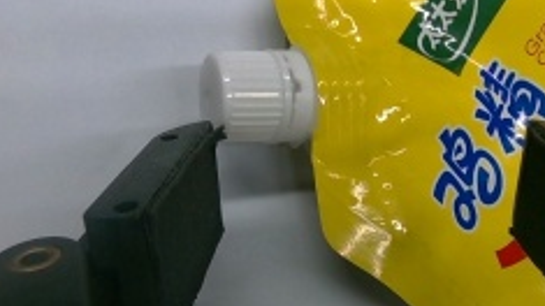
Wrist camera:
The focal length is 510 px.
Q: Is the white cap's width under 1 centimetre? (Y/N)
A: N
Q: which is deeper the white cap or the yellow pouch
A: the yellow pouch
